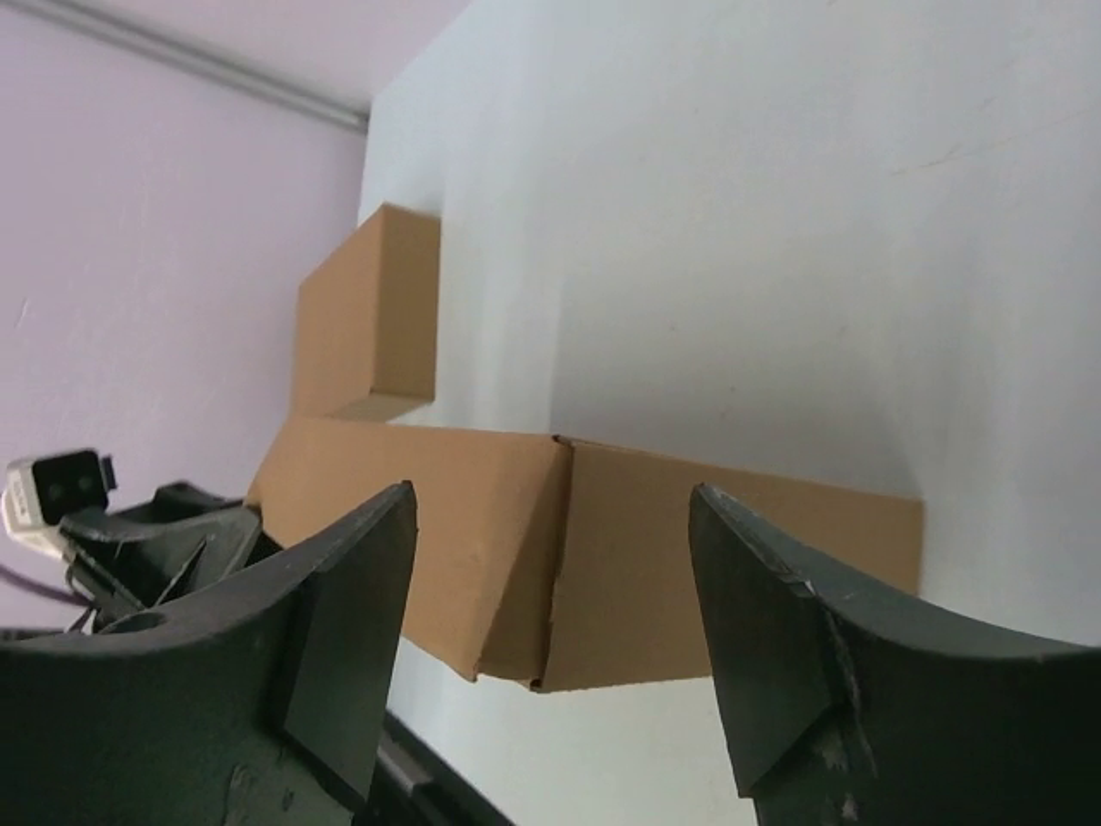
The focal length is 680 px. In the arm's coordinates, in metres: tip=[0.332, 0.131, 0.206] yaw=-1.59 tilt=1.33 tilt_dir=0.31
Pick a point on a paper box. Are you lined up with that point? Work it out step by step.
Paper box: pixel (635, 567)
Spot straight below the gripper: (952, 538)
Gap right in the picture ≈ -0.019 m
Gap up in the picture ≈ -0.013 m
Picture right, in the arm's axes = (cos(yaw), sin(yaw)) = (cos(-1.59), sin(-1.59)) = (-0.019, -1.000)
Picture up, in the arm's axes = (-sin(yaw), cos(yaw)) = (1.000, -0.019)
Move = gap right · picture right + gap up · picture up = -0.019 · (-0.019, -1.000) + (-0.013) · (1.000, -0.019) = (-0.013, 0.019) m
Goal = tip + move = (0.332, 0.131) + (-0.013, 0.019) = (0.319, 0.150) m
Distance to move = √((-0.013)² + 0.019²) = 0.023 m
Lined up (within 0.02 m)? 0.023 ≥ 0.02, so no
